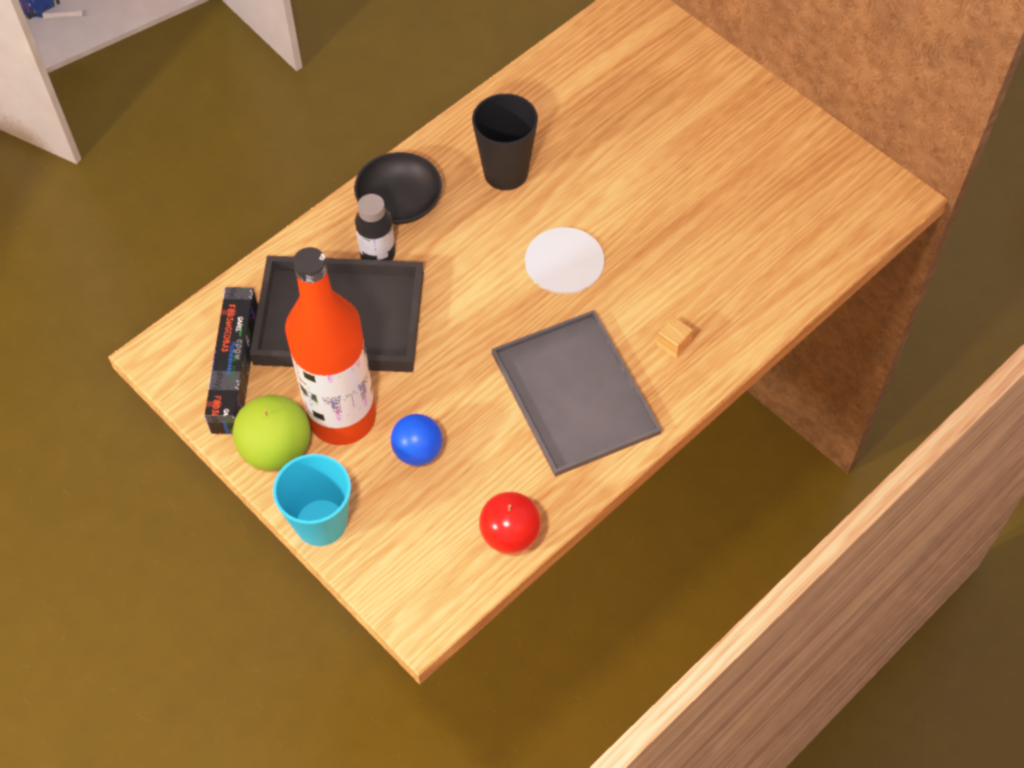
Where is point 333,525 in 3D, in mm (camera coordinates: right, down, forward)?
(-184, 146, 1574)

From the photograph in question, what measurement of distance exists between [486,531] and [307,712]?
0.813m

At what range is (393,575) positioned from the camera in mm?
1604

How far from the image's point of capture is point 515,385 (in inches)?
67.60

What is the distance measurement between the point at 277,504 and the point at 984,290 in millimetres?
1539

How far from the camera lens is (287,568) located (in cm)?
238.5

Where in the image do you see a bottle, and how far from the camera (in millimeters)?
(329,355), 1523 millimeters

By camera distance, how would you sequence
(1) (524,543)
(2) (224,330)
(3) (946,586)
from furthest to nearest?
1. (3) (946,586)
2. (2) (224,330)
3. (1) (524,543)

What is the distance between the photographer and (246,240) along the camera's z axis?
8.876 feet

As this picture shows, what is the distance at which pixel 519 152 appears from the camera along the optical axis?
1.790 meters

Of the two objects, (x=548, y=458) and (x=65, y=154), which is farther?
(x=65, y=154)

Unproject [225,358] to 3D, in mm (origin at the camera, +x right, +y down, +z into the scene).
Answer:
(-318, -28, 1691)

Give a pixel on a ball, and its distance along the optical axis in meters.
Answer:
[416,439], 1.626 meters

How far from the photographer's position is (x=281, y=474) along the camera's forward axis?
5.166ft

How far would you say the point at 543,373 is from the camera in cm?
172.5

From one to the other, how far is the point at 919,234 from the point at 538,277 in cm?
47.3

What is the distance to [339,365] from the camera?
154.4 cm

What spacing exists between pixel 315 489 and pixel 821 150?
0.762 m

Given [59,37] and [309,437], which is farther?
[59,37]
